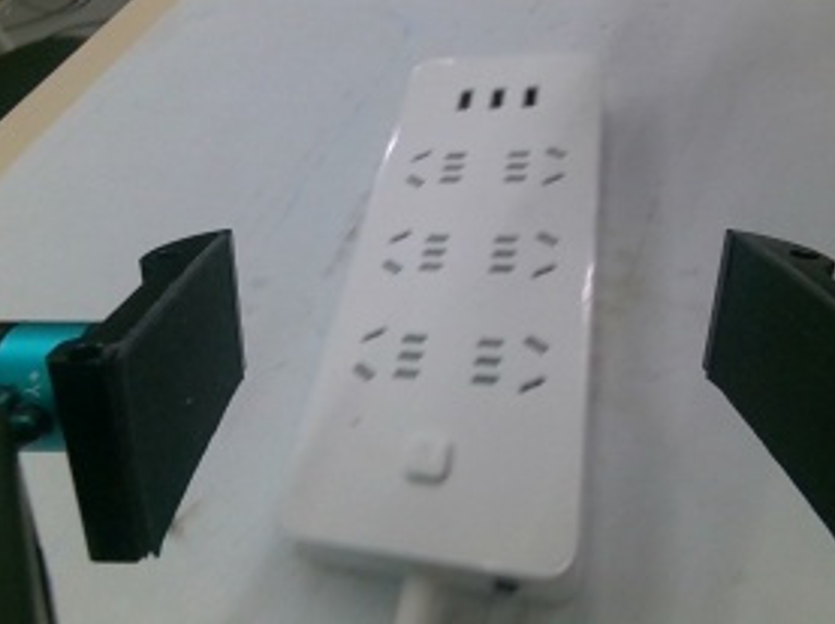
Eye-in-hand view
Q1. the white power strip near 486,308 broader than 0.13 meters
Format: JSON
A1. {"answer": false}

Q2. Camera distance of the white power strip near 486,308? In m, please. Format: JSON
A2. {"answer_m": 0.217}

